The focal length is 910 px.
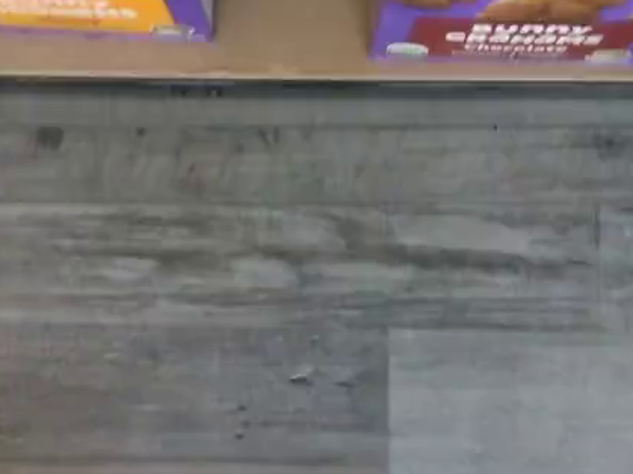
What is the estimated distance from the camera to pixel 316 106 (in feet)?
1.860

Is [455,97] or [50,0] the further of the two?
[455,97]

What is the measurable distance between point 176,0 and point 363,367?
251mm

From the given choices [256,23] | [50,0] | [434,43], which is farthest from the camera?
[256,23]

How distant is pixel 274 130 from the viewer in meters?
0.566

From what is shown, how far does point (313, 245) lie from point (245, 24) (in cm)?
14.2

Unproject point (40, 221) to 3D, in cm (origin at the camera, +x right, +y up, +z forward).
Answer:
(-17.2, 1.0, 55.8)

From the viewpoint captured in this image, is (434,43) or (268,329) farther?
(268,329)

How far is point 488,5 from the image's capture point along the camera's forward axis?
39.6cm

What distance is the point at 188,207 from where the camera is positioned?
22.09 inches

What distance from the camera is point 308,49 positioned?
500mm

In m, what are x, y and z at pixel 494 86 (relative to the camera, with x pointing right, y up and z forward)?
(0.110, 0.093, 0.569)

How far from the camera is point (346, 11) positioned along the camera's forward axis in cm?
50.0

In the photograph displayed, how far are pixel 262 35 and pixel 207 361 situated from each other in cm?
19.9

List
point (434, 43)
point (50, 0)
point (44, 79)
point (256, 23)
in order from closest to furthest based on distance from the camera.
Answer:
point (50, 0)
point (434, 43)
point (256, 23)
point (44, 79)

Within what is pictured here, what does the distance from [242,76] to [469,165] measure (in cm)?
15.7

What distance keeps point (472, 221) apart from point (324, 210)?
0.091 m

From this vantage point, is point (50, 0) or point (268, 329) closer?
point (50, 0)

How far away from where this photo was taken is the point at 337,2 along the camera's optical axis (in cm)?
50.0

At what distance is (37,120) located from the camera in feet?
1.845

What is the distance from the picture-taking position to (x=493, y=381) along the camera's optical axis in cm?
55.8

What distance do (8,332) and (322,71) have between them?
250mm

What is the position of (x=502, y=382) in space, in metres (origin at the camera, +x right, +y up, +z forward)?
(0.112, -0.088, 0.558)
